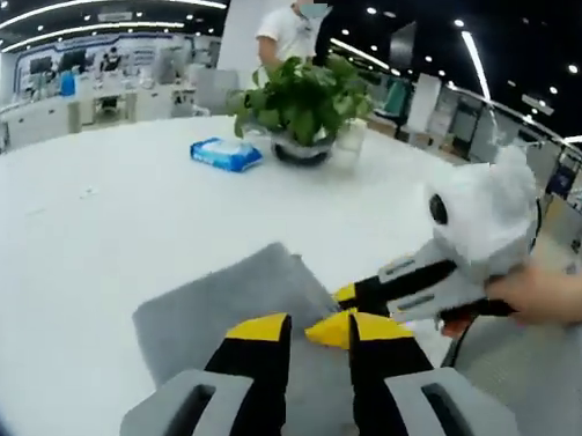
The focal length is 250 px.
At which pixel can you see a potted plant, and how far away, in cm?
(302,104), 54.5 cm

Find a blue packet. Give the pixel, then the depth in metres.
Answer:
(226, 154), 0.558 metres

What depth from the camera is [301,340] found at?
222 mm

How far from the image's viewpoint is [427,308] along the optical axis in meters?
0.130

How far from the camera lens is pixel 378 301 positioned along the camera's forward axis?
17.0cm

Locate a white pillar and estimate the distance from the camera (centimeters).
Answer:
[247, 12], 275.2 centimeters

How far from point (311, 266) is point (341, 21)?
5.739m

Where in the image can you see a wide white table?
(73, 231)

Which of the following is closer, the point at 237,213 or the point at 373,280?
the point at 373,280

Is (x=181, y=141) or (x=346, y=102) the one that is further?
(x=181, y=141)

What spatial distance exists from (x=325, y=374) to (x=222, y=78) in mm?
2521

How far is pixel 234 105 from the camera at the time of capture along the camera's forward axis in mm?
618

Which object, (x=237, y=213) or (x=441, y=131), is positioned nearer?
(x=237, y=213)

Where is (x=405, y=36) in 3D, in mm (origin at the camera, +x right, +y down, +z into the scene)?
(840, -1393, 1341)

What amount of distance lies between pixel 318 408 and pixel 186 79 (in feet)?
11.741

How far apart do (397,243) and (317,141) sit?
1.092ft

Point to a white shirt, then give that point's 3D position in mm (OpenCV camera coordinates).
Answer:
(292, 32), at (-23, -1243, 1315)

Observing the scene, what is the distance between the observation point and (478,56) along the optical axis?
113.85 inches

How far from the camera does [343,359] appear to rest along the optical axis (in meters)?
0.210

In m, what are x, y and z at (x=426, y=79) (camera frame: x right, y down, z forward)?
(2.885, -3.037, 4.124)

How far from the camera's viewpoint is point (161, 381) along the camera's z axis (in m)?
0.155

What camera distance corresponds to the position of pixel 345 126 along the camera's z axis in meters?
0.606
